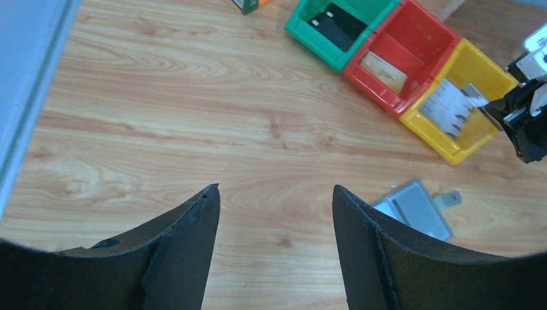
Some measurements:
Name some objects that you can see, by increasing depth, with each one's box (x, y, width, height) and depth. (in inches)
- light blue plastic tray: [0, 0, 80, 218]; 16.4 in
- light blue plastic tray: [372, 179, 90, 62]; 17.0 in
- yellow plastic bin: [400, 39, 117, 126]; 19.1 in
- beige rectangular object: [360, 52, 48, 42]; 19.8 in
- black rectangular object: [308, 3, 60, 49]; 20.5 in
- red plastic bin: [343, 0, 118, 118]; 20.6 in

